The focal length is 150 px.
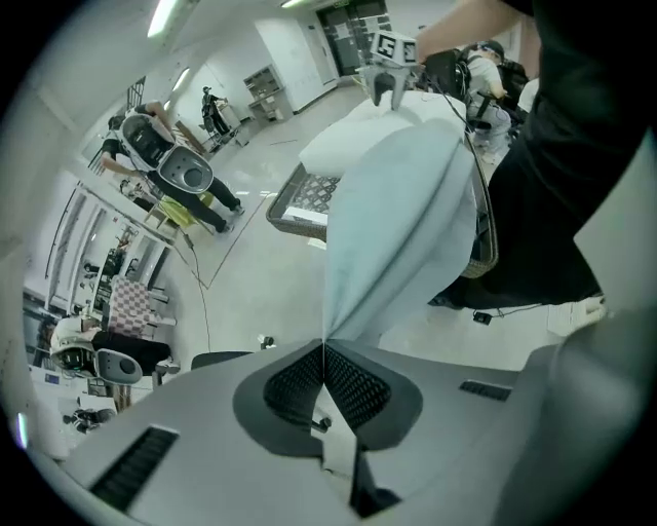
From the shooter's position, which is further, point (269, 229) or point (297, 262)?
point (269, 229)

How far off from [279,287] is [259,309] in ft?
0.808

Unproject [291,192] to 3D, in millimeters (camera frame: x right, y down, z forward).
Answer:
(-116, -242, 497)

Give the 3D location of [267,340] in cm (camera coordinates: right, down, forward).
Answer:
(-39.4, 53.2, 96.4)

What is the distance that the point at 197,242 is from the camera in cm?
178.9

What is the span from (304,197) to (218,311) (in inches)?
53.93

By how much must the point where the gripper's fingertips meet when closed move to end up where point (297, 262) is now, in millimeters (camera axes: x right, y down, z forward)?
(-222, -59, 1074)

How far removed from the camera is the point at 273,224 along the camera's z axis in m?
0.500

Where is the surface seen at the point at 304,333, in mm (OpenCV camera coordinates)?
(-135, 463, 964)

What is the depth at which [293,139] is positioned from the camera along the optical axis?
212.5 centimetres

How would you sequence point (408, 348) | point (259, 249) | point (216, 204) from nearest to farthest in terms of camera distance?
point (408, 348), point (259, 249), point (216, 204)

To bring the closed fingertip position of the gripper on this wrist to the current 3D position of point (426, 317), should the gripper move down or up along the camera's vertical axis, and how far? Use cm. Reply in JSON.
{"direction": "down", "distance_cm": 26.3}

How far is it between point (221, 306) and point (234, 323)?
0.247m

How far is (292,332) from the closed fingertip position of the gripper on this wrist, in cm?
100.0

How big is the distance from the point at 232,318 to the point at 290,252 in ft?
2.499

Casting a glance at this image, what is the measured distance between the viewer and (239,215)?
65.79 inches

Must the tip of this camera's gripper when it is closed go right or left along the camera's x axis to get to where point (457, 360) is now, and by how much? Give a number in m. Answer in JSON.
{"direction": "right", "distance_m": 0.745}

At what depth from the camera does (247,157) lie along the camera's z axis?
2.398 meters

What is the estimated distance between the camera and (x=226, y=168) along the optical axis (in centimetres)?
254.2

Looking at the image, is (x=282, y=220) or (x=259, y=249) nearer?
(x=282, y=220)

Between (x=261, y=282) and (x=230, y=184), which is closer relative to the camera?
(x=261, y=282)

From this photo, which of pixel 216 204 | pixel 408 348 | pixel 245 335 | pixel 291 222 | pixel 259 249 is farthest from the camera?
pixel 216 204

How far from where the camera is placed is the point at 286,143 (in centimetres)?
212.2

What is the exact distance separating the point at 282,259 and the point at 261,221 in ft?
1.873

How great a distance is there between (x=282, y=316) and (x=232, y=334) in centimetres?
51.7

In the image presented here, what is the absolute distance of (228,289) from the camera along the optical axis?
1.298 metres

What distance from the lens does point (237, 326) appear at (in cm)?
112.6
